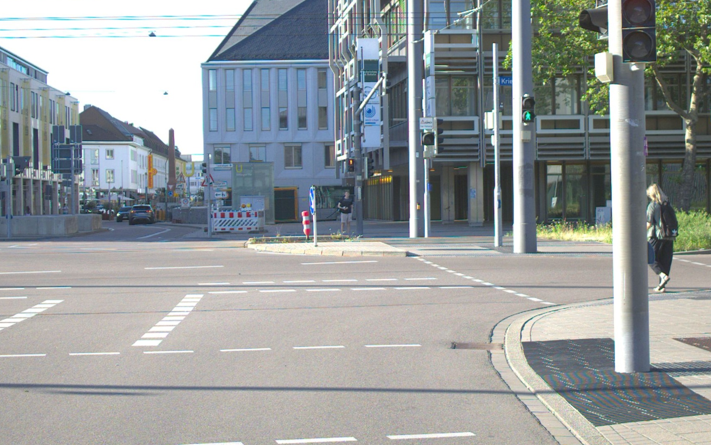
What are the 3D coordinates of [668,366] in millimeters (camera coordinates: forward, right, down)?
(11881, 2626, 1197)

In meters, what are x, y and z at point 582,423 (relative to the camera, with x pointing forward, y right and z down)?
(9.23, 1.48, 1.30)

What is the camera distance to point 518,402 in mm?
10246

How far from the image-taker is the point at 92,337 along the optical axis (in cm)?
1449

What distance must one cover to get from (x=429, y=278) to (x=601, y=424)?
1426 cm

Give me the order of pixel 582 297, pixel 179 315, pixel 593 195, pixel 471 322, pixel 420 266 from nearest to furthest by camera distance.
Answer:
pixel 471 322, pixel 179 315, pixel 582 297, pixel 420 266, pixel 593 195

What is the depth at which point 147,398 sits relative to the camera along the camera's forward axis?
33.7ft

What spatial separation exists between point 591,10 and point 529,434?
49926 millimetres

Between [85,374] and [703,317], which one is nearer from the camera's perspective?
[85,374]

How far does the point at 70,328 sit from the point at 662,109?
2140 inches

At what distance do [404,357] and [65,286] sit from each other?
1046 centimetres

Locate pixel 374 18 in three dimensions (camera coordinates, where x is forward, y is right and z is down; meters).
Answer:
(74.36, 1.01, -10.65)

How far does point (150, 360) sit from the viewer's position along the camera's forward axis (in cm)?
1266

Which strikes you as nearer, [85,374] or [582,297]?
[85,374]

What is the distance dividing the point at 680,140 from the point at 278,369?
57763mm

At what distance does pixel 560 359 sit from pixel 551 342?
1.46 m

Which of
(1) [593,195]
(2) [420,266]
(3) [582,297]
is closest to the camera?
(3) [582,297]

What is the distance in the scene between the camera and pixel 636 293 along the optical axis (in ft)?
66.7

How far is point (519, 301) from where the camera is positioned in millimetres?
18956

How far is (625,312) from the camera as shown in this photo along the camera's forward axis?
17135 mm

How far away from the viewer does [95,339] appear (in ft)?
46.9

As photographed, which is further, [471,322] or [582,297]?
[582,297]

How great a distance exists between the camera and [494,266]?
84.9 feet
